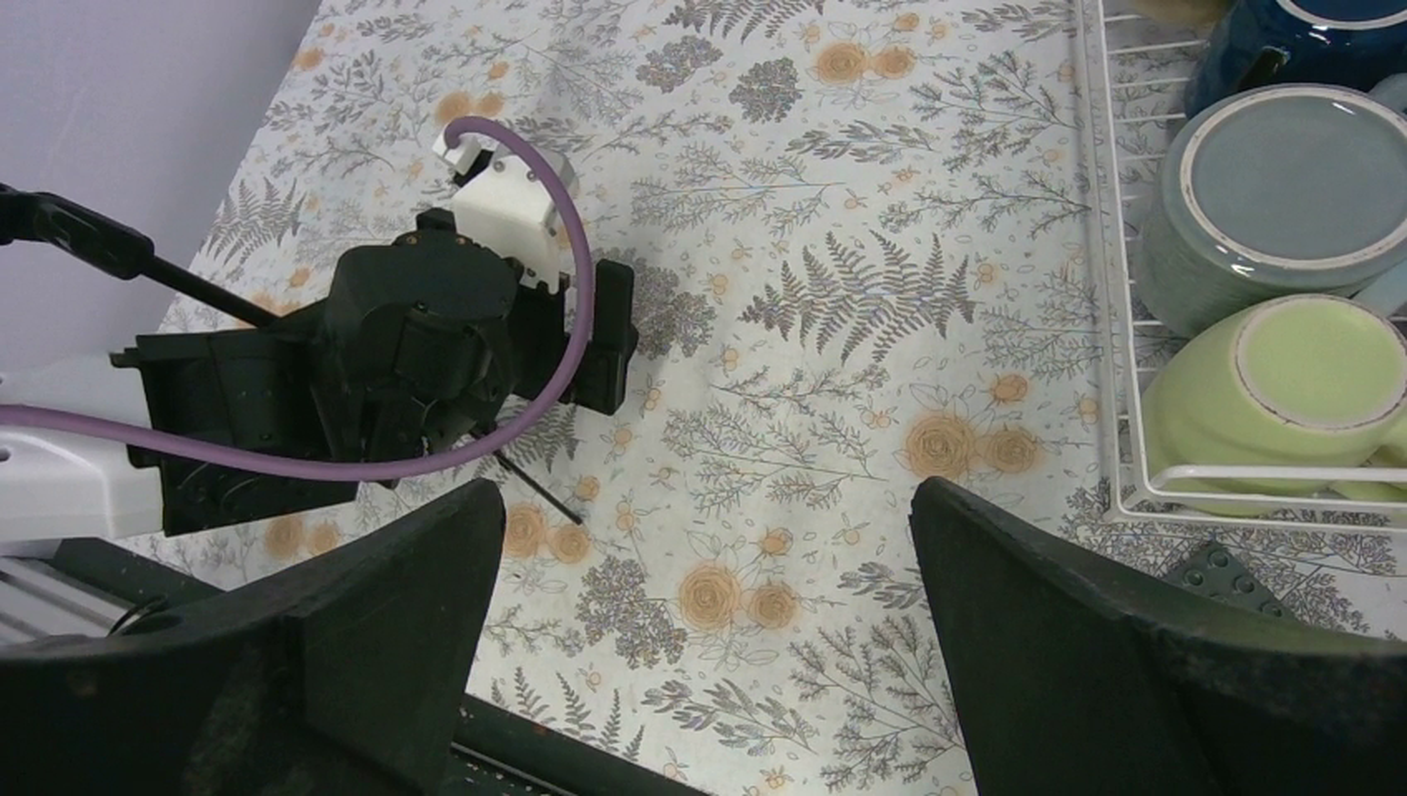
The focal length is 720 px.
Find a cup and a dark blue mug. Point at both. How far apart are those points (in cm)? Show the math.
Cup: pixel (1276, 393), depth: about 26.6 cm
Dark blue mug: pixel (1281, 40), depth: about 33.5 cm
Difference in the image plane: about 17.8 cm
Depth difference = 33.5 - 26.6 = 6.9 cm
Straight-line distance = sqrt(difference in the image plane^2 + depth difference^2) = sqrt(17.8^2 + 6.9^2) = 19.1 cm
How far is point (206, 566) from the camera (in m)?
0.585
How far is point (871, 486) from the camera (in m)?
0.448
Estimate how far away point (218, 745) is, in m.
0.065
